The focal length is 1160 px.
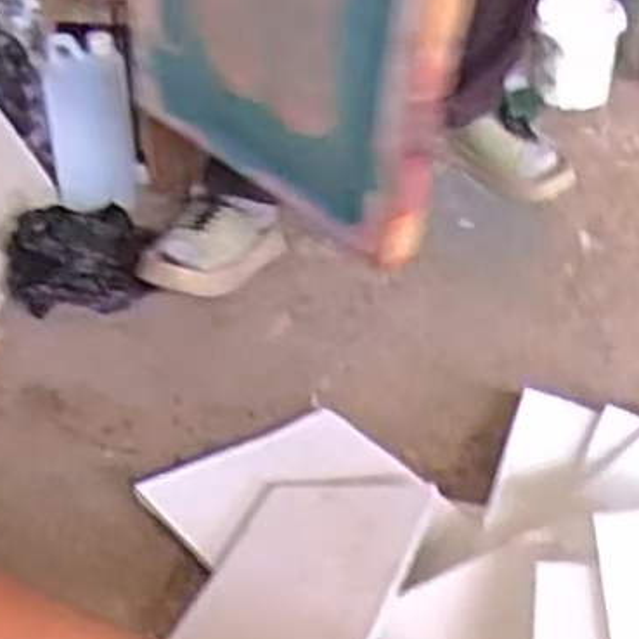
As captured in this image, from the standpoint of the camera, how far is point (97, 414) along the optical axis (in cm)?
116.0

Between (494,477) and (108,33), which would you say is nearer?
(494,477)

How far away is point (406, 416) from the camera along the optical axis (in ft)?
3.733

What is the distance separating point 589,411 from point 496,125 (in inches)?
20.61

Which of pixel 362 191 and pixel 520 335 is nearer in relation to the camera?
pixel 362 191

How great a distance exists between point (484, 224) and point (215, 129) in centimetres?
39.6

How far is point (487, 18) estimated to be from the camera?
4.601 ft

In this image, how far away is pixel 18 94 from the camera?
4.509 feet

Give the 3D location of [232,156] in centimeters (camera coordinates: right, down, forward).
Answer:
(-8.8, -16.4, 119.4)

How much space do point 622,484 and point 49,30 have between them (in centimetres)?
82.4

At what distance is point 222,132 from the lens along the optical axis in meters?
1.179

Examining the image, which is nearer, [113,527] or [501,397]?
[113,527]

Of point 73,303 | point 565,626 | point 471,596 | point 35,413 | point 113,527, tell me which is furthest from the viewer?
point 73,303

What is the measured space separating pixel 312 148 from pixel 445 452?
12.26 inches

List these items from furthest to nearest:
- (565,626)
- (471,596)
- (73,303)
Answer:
(73,303), (471,596), (565,626)

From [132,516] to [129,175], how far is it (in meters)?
0.576

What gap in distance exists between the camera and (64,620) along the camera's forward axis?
0.415 meters

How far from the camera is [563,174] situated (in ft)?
4.795

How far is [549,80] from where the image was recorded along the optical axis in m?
1.653

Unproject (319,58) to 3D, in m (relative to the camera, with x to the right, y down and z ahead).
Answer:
(-0.001, -0.220, 1.009)

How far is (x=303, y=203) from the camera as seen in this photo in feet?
3.837

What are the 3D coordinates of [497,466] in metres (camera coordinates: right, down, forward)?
(0.165, 0.136, 1.074)

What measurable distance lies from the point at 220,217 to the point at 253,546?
1.379ft
